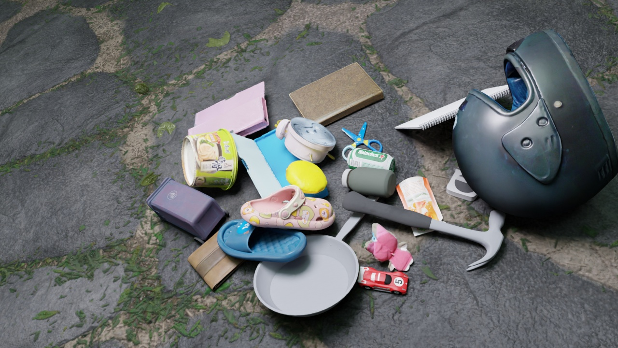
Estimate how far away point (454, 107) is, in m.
0.983
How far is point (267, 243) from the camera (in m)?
0.867
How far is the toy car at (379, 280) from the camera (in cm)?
83.6
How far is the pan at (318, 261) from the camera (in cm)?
88.3
